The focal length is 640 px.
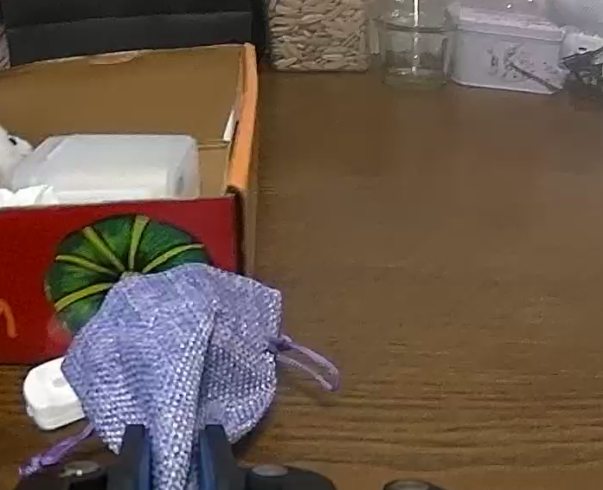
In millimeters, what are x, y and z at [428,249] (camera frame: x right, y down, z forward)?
(64, 2, 318)

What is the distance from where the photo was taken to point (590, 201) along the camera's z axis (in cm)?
37.4

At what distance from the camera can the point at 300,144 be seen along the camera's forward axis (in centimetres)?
44.0

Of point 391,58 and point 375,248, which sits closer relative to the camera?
point 375,248

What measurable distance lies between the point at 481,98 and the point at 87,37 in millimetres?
381

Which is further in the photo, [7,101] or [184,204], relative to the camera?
[7,101]

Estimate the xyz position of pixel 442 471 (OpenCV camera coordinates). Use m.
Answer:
(0.048, 0.071, 0.196)

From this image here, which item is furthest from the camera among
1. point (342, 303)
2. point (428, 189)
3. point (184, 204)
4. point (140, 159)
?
point (428, 189)

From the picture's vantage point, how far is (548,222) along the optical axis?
0.35 metres

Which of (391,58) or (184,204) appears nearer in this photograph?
(184,204)

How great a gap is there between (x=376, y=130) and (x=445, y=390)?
27.3 cm

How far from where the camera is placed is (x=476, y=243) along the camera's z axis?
325 millimetres

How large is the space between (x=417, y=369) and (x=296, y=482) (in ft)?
0.50

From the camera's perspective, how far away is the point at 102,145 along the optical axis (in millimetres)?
327

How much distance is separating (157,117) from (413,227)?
18.8cm

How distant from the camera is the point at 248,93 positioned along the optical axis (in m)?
0.30

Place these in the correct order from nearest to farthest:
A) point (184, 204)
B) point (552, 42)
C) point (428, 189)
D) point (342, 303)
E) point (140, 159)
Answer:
point (184, 204), point (342, 303), point (140, 159), point (428, 189), point (552, 42)

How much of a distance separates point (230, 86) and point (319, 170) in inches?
3.21

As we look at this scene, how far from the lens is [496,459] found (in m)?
0.20

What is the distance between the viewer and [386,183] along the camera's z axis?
1.262 feet

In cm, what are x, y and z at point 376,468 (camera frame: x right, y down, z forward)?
(2.6, 7.0, 19.7)

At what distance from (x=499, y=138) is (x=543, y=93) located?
158 mm

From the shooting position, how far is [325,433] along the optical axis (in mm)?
212
